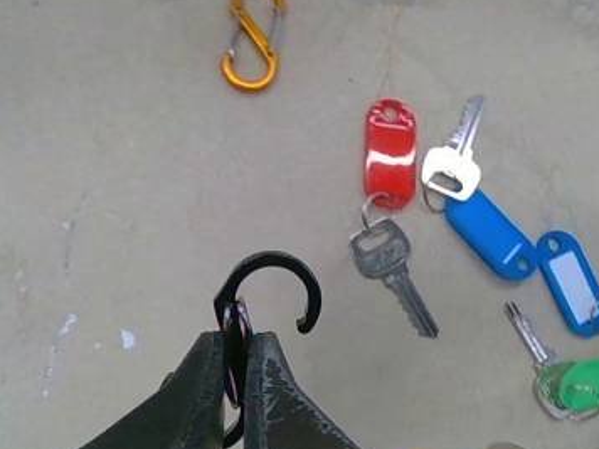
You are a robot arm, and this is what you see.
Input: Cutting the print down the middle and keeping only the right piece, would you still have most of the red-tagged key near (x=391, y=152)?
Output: yes
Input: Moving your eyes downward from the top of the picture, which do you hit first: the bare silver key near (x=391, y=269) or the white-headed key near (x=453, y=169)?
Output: the white-headed key
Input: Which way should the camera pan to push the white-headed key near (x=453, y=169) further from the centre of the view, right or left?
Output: left
